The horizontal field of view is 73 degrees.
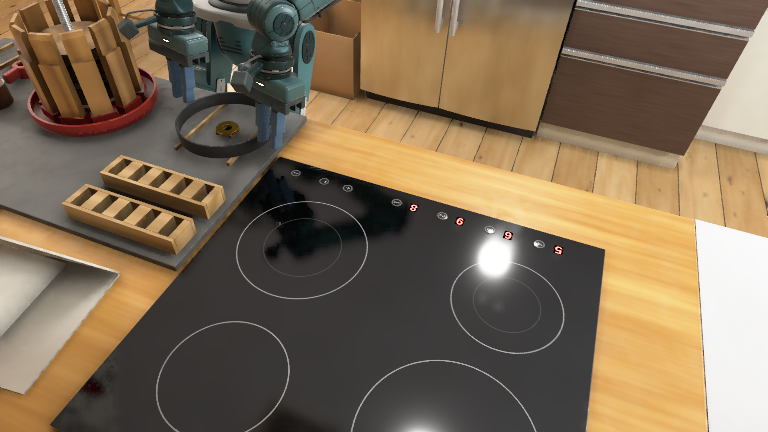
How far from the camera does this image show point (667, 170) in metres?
2.427

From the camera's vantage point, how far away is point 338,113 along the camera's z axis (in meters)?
2.649

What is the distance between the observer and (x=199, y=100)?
1.007 m

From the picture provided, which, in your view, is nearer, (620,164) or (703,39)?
(703,39)

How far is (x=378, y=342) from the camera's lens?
0.690m

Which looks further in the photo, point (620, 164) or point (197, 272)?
point (620, 164)

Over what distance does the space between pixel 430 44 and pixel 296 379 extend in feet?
6.509

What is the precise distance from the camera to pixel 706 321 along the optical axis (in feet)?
2.429

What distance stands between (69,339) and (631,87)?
224.2cm

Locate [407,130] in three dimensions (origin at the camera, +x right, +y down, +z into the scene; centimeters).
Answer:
(11.6, -42.1, 257.1)

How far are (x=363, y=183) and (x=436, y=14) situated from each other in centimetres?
151.1

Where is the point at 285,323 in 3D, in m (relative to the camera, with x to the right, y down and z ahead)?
(-0.133, 0.145, 0.705)

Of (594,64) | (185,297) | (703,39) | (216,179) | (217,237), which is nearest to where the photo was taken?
(185,297)

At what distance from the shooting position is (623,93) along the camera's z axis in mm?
2254

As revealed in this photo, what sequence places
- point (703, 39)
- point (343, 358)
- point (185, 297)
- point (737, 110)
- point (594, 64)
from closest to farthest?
point (343, 358), point (185, 297), point (703, 39), point (594, 64), point (737, 110)

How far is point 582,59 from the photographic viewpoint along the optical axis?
7.292 ft

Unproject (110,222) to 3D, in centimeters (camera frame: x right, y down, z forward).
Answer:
(-40.8, 1.0, 77.9)

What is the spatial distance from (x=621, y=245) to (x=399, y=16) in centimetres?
176.5

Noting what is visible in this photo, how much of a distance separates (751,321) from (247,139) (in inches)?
34.00

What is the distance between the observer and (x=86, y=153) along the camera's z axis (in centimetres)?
92.9

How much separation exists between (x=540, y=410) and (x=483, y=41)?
6.248 feet

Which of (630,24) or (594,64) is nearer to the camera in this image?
(630,24)

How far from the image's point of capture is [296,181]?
2.983 ft
